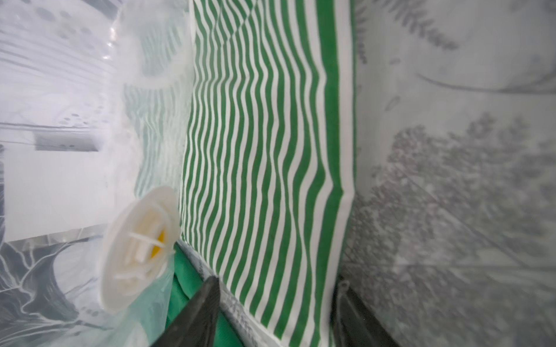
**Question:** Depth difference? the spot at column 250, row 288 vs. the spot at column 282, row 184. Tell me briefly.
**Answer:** 25 millimetres farther.

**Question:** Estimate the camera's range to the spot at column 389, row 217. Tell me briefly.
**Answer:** I'd say 82 millimetres.

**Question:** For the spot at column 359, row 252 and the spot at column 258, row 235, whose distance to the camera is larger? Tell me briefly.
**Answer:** The spot at column 258, row 235, by depth.

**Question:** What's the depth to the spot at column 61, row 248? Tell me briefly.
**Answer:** 531 millimetres from the camera.

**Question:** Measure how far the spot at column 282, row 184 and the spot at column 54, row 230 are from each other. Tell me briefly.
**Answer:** ~550 millimetres

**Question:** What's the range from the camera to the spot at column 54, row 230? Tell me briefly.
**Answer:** It's roughly 394 millimetres from the lens.

